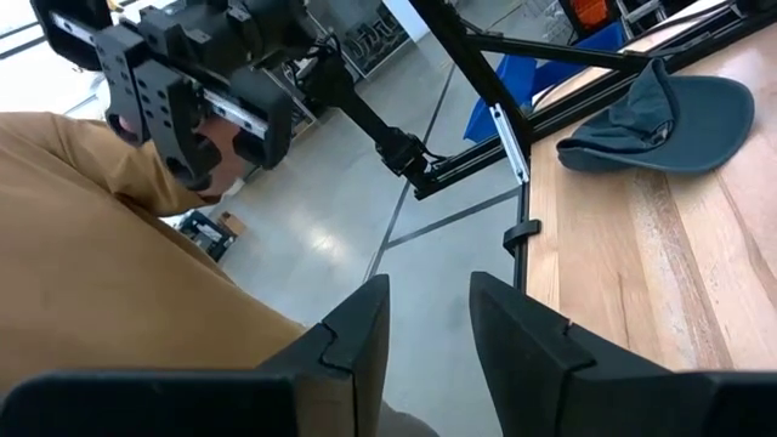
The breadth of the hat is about 0.20 m.
